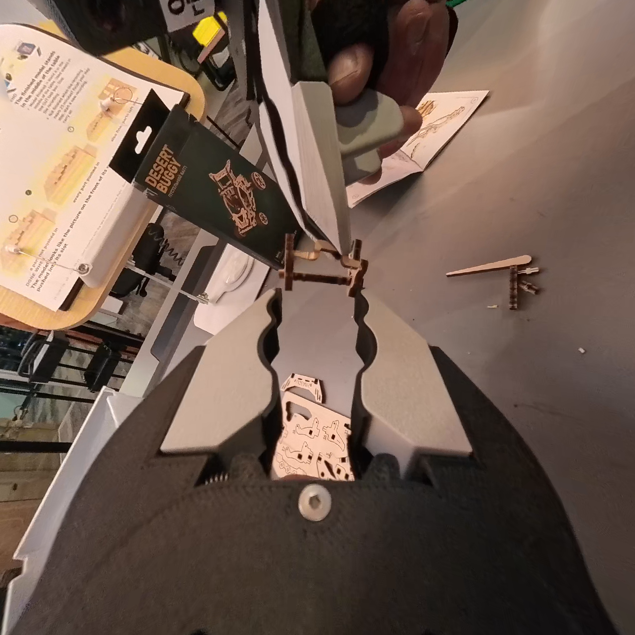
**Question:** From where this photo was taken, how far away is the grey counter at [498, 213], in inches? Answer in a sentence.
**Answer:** The distance between the lens and the grey counter at [498, 213] is 8.2 in.

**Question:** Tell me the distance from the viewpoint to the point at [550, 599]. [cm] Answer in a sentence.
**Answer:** The camera sees the point at [550, 599] at a depth of 3.9 cm.

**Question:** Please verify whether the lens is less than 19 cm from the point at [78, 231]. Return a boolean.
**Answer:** False

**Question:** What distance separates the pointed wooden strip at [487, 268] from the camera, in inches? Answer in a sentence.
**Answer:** Looking through the camera, the pointed wooden strip at [487, 268] is about 7.6 in away.

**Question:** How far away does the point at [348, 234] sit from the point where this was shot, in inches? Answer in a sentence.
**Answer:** The point at [348, 234] lies at roughly 4.6 in from the camera.

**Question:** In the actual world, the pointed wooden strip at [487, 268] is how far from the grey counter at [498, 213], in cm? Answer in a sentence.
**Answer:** The vector from the pointed wooden strip at [487, 268] to the grey counter at [498, 213] has a length of 5.1 cm.

